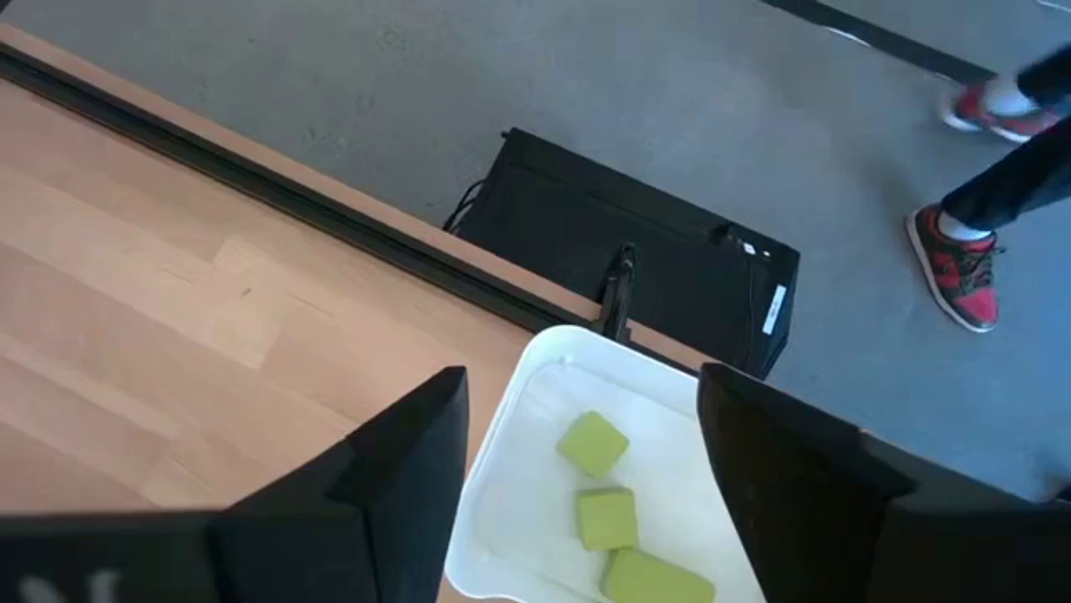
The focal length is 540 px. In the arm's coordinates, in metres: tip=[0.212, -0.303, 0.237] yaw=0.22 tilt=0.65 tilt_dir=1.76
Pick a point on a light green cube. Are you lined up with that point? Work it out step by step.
Light green cube: at (593, 444)
Where the gripper would land, going straight down: (540, 441)
Offset right in the image ≈ 0.031 m
Offset up in the image ≈ -0.002 m
Image right, in the arm's axes = (cos(yaw), sin(yaw)) = (cos(0.22), sin(0.22)) = (0.976, 0.218)
Image up, in the arm's axes = (-sin(yaw), cos(yaw)) = (-0.218, 0.976)
Move = offset right × image right + offset up × image up = 0.031 × (0.976, 0.218) + (-0.002) × (-0.218, 0.976) = (0.031, 0.005) m
Target = tip + move = (0.212, -0.303) + (0.031, 0.005) = (0.243, -0.298) m
Distance to move = √(0.031² + 0.005²) = 0.031 m
Lined up (within 0.02 m)? 0.031 ≥ 0.02, so no
